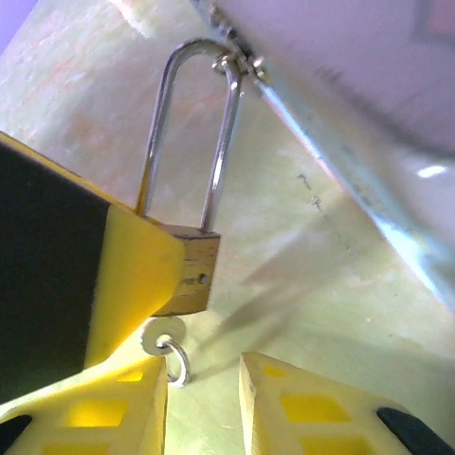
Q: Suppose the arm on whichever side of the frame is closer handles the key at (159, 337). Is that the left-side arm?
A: Yes
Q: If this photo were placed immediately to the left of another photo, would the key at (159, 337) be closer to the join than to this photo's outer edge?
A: No
